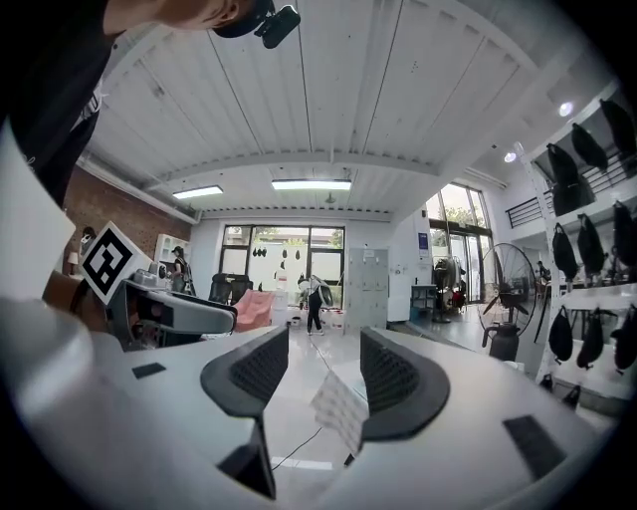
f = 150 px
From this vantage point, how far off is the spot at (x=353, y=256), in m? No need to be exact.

3.25 m

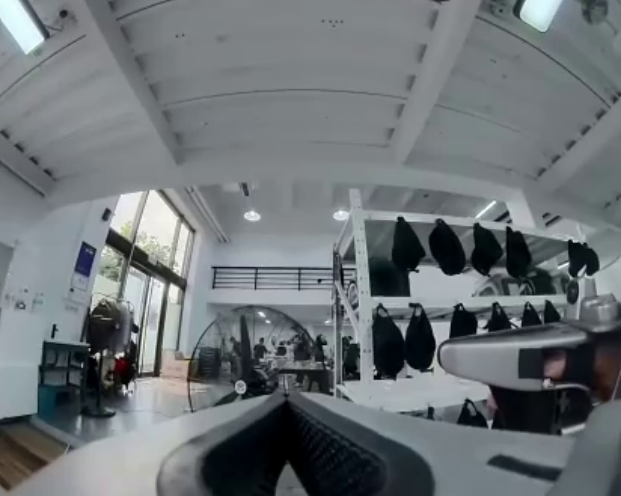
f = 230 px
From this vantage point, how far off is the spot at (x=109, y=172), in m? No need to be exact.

1.89 m

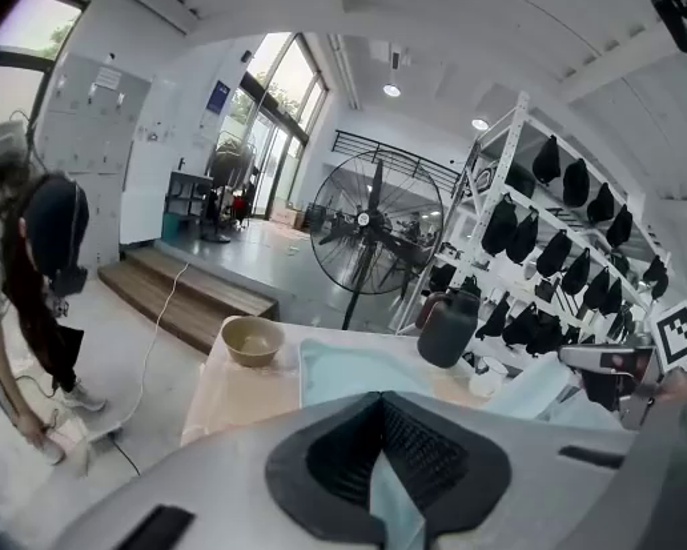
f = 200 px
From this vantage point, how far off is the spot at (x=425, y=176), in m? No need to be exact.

0.89 m

